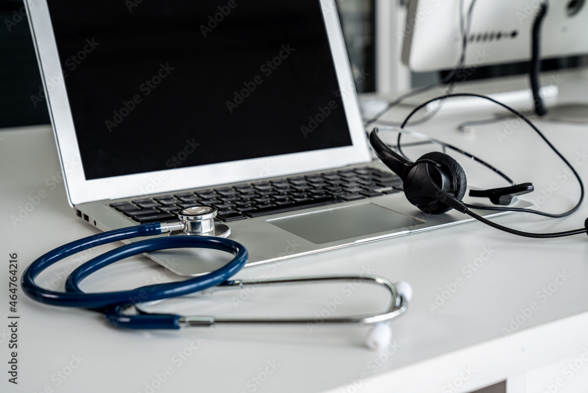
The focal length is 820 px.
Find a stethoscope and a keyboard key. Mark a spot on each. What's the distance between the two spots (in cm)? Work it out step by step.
Stethoscope: at (207, 283), depth ≈ 56.1 cm
Keyboard key: at (293, 206), depth ≈ 74.7 cm
Gap across the image ≈ 7.7 cm
Depth gap = 74.7 - 56.1 = 18.6 cm
Straight-line distance = sqrt(gap across the image^2 + depth gap^2) = sqrt(7.7^2 + 18.6^2) = 20.1 cm
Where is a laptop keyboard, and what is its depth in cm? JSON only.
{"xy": [267, 195], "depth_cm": 78.2}
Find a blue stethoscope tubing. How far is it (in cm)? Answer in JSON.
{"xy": [126, 253], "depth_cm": 61.8}
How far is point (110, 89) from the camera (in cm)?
82.3
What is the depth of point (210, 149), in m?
0.847
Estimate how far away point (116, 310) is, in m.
0.552
